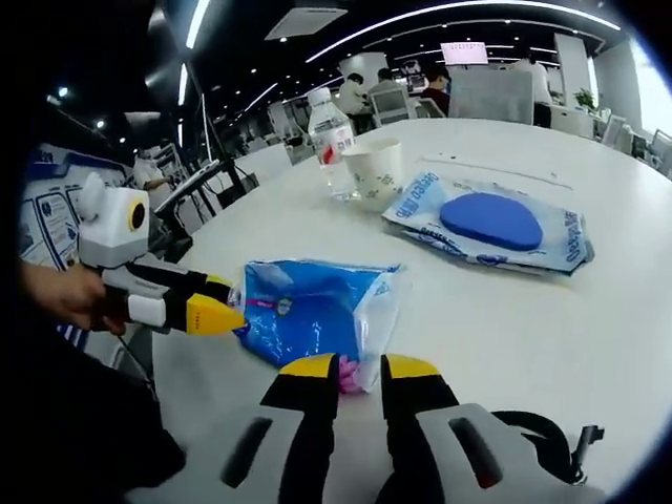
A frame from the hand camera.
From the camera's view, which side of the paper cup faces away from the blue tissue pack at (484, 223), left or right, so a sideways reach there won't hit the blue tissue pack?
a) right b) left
b)
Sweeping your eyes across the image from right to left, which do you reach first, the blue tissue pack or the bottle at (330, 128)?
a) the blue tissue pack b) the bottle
a)
